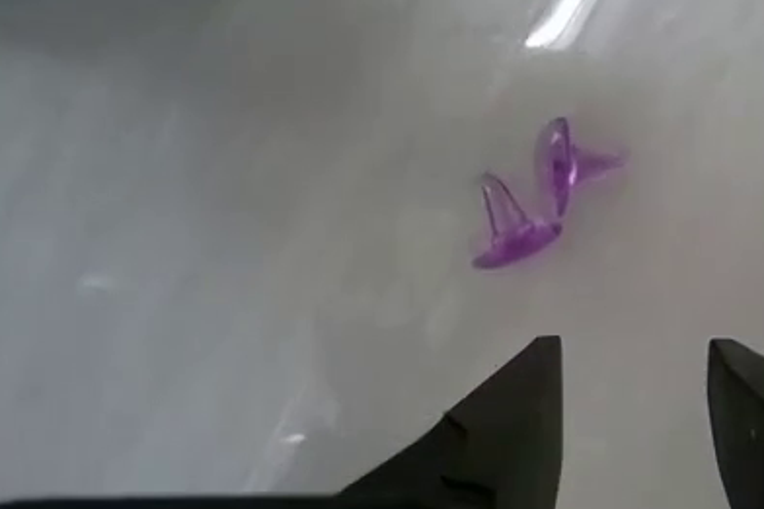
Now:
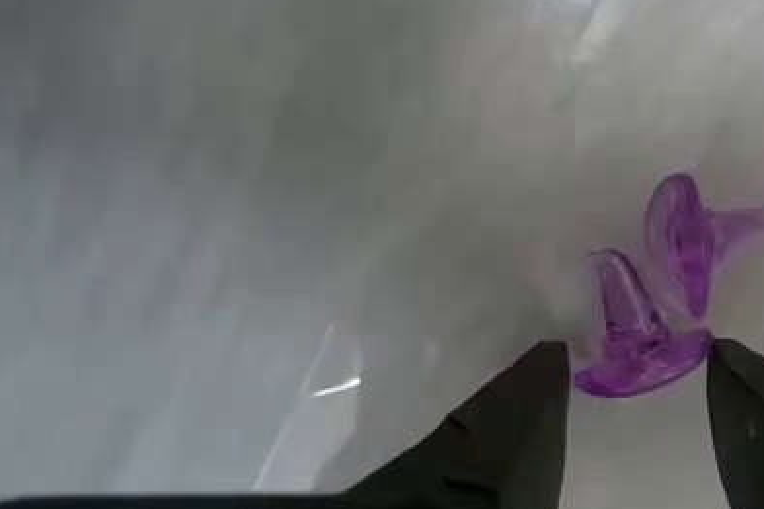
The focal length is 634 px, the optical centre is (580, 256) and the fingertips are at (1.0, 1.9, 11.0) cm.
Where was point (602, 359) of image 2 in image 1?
[489, 250]
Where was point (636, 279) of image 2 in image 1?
[508, 193]
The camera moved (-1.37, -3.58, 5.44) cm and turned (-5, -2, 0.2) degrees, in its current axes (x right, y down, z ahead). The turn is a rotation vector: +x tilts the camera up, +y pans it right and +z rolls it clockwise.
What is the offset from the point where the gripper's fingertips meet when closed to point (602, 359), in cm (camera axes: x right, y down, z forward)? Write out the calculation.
Match in image 1: (489, 250)
Lens distortion: small
With the camera's turn undone = (489, 250) rotated by (5, 2, -0.2) degrees = (511, 195)
Shift in y = 195 − 359 = -164 px
Pixels from centre = 195 − 256 = -61 px
Depth = (focal length × move down − pixels from centre × move ahead) ÷ shift = (634 × (-3.58) − (-61) × 5.44) ÷ (-164) = (-2269.72 − (-331.84)) ÷ (-164) = -1937.88 ÷ (-164) = 11.8 cm
Right of the camera = (x − centre x) × depth ÷ focal length = (602 − 580) × 11.8 ÷ 634 = 0.4 cm
Down from the camera = (y − centre y) × depth ÷ focal length = (359 − 256) × 11.8 ÷ 634 = 1.9 cm
Offset = (right, down, depth) − fingertips = (0.4, 1.9, 11.8) − (1.0, 1.9, 11.0) = (-0.6, 0.0, 0.8) cm
Between the fingers? maybe
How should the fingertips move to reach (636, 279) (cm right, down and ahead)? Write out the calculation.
Match in image 1: (508, 193)
Lens distortion: small
With the camera's turn undone = (508, 193) rotated by (5, 2, -0.2) degrees = (529, 137)
Shift in y = 137 − 279 = -142 px
Pixels from centre = 137 − 256 = -119 px
Depth = (focal length × move down − pixels from centre × move ahead) ÷ shift = (634 × (-3.58) − (-119) × 5.44) ÷ (-142) = (-2269.72 − (-647.36)) ÷ (-142) = -1622.36 ÷ (-142) = 11.4 cm
Right of the camera = (x − centre x) × depth ÷ focal length = (636 − 580) × 11.4 ÷ 634 = 1.0 cm
Down from the camera = (y − centre y) × depth ÷ focal length = (279 − 256) × 11.4 ÷ 634 = 0.4 cm
Offset = (right, down, depth) − fingertips = (1.0, 0.4, 11.4) − (1.0, 1.9, 11.0) = (0.0, -1.5, 0.4) cm
Between the fingers? maybe
